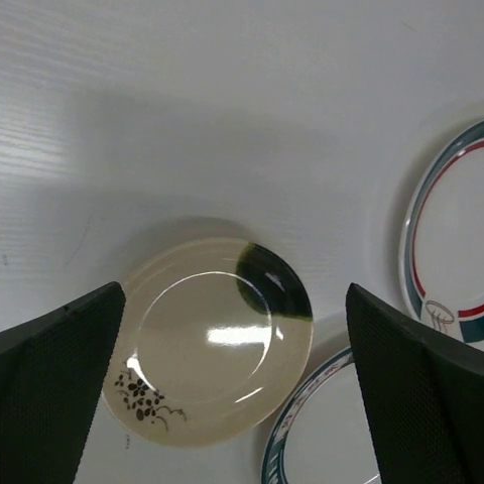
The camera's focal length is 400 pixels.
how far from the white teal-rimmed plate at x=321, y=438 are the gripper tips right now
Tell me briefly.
About 24cm straight-line.

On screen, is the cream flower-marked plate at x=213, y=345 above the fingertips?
No.

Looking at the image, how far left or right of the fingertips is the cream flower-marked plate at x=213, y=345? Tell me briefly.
Looks like 2cm to the left.

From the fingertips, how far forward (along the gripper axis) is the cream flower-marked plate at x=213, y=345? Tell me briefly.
4cm more.

